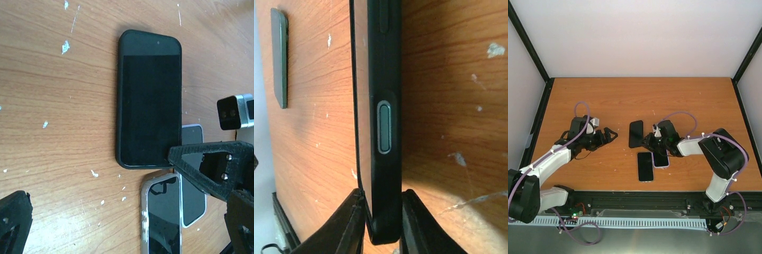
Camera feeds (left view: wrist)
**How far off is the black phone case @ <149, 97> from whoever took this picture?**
Roughly 23.5 centimeters

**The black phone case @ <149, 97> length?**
Roughly 15.5 centimeters

